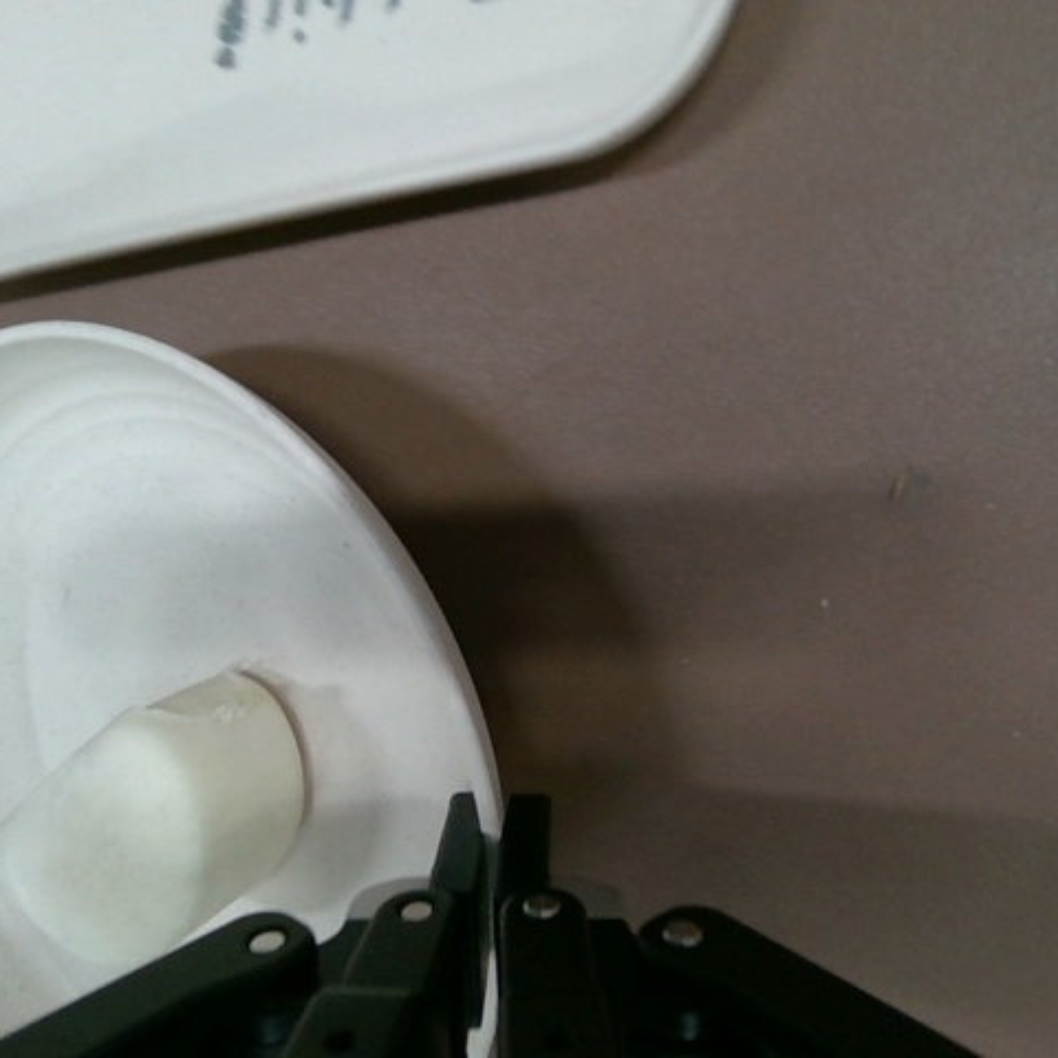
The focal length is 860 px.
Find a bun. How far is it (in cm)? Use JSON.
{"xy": [155, 814], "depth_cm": 15.7}
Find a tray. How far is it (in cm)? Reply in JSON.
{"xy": [177, 131], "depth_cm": 18.8}
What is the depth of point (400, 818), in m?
0.175
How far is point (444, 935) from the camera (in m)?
0.112
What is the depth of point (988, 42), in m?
0.132
